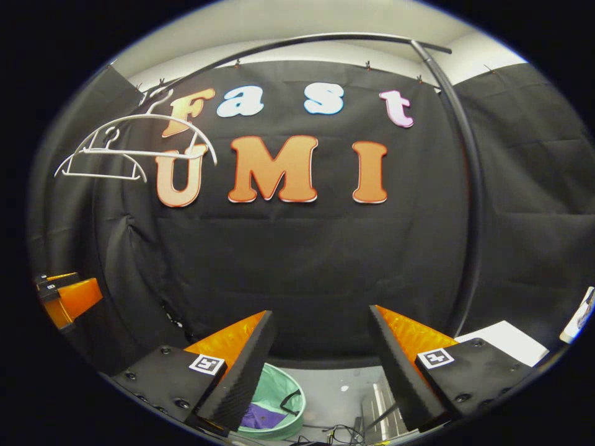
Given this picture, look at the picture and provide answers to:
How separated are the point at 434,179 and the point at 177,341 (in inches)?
73.25

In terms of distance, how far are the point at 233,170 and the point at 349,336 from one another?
3.705ft

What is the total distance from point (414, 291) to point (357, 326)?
36.9 centimetres

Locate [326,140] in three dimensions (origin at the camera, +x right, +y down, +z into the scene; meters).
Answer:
(0.126, -0.425, 0.818)

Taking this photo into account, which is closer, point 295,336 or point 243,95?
point 243,95

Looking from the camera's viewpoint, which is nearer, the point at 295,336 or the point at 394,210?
the point at 394,210

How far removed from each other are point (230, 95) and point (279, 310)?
4.196 ft

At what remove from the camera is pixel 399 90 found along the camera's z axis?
82.1 centimetres

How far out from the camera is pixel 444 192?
31.53 inches

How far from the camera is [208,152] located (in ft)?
2.575

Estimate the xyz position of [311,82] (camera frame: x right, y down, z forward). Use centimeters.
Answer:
(5.3, -87.0, 81.8)

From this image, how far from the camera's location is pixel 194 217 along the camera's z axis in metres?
0.829

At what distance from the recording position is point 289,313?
893mm

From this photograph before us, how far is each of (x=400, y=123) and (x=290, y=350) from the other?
1.596m

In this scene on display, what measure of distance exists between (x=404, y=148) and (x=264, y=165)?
681 millimetres

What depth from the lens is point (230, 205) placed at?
817 mm

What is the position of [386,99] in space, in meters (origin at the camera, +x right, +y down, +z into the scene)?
(0.474, -0.795, 0.824)

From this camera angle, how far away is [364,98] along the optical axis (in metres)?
0.823

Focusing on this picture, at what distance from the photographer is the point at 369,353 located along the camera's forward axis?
0.933 m

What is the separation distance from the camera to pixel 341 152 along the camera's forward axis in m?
0.827
